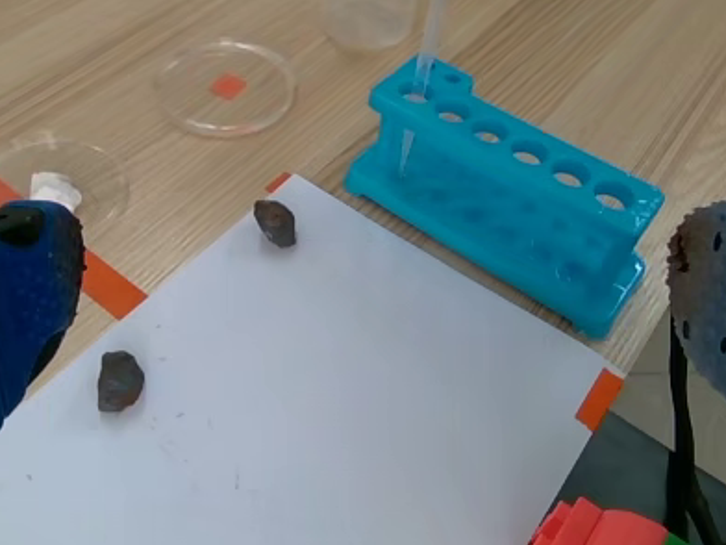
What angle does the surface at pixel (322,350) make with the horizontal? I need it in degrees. 1
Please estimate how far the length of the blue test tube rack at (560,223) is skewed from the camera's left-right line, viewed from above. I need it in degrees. 35
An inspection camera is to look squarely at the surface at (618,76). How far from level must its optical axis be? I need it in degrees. 90
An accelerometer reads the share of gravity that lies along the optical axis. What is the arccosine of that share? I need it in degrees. 38
